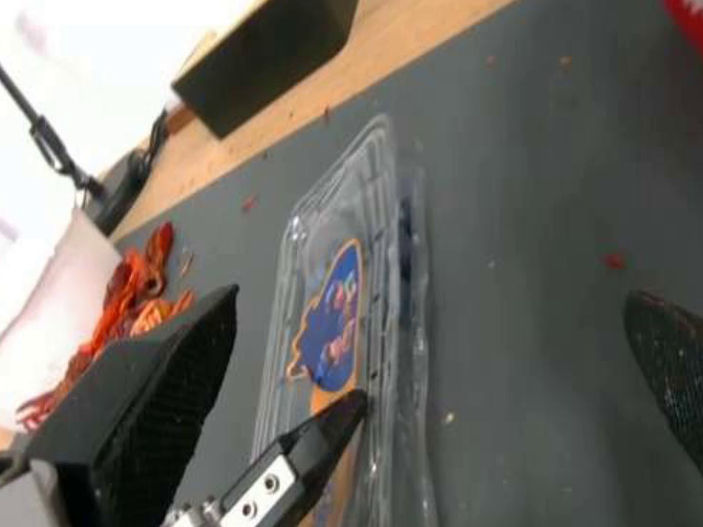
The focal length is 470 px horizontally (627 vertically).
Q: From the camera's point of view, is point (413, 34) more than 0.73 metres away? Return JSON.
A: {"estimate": false}
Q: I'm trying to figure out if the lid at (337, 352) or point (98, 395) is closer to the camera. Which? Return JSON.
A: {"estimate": "point (98, 395)"}
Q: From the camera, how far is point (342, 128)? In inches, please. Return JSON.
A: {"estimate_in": 17}
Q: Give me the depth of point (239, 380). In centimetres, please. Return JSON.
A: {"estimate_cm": 35}
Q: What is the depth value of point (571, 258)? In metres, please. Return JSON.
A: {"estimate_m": 0.22}
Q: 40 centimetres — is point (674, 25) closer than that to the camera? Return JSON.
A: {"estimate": true}
